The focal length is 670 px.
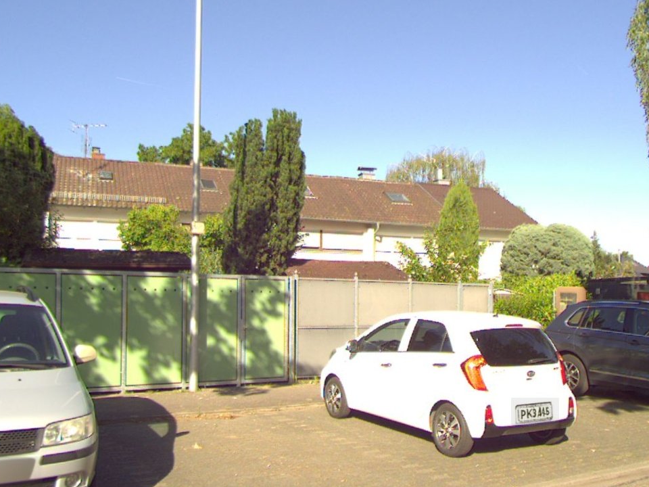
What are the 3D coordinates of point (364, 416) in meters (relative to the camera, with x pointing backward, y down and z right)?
(-8.30, 2.11, 0.49)

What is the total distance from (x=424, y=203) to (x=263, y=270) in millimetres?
25013

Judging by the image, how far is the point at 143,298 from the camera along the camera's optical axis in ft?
35.1

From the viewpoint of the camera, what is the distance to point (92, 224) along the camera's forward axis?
2902 cm

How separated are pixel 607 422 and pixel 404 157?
38799 mm

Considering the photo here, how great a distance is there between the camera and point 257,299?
11768mm

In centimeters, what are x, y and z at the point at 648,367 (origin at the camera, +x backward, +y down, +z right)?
(-1014, 183, 496)

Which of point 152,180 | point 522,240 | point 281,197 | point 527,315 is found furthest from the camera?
point 152,180

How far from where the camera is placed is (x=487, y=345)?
687cm

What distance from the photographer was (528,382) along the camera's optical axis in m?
7.04

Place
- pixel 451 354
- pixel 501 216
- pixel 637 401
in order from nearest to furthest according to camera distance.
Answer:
pixel 451 354
pixel 637 401
pixel 501 216

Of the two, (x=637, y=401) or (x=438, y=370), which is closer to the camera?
(x=438, y=370)

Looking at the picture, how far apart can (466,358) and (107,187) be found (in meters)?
26.5

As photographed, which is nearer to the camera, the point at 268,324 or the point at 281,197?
the point at 268,324

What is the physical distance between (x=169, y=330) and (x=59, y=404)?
5.89m

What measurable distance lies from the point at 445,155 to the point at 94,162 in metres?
24.6

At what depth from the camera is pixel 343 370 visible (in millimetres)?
8814

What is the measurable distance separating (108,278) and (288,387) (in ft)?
12.0

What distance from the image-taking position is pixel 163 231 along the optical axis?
2371 centimetres

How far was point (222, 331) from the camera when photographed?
11.4m

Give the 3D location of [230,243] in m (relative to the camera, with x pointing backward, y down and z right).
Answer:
(-13.35, 0.02, -1.90)

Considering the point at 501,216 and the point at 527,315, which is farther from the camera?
the point at 501,216

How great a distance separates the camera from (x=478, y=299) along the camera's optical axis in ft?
48.3
